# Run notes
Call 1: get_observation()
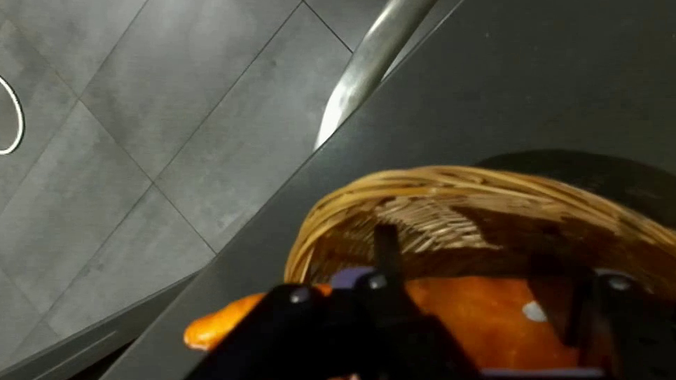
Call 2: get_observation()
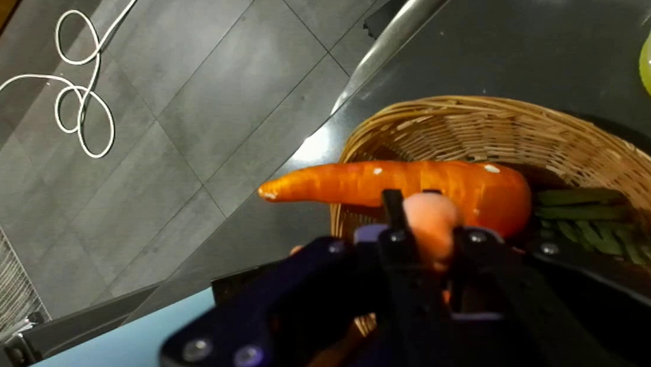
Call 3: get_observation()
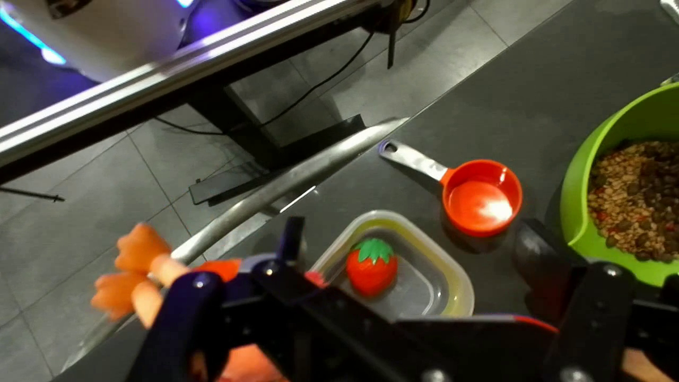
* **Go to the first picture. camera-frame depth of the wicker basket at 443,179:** 17 cm.
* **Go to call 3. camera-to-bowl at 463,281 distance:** 29 cm.
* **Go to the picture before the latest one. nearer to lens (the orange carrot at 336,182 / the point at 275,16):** The orange carrot at 336,182.
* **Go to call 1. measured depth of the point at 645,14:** 20 cm.
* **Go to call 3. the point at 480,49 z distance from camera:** 137 cm.
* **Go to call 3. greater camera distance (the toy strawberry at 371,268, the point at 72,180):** The point at 72,180.
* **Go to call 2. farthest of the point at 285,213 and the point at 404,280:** The point at 285,213.
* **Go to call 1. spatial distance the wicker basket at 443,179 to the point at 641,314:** 8 cm.
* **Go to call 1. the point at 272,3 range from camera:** 119 cm.
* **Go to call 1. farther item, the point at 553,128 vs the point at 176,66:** The point at 176,66.
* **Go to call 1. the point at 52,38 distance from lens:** 141 cm.
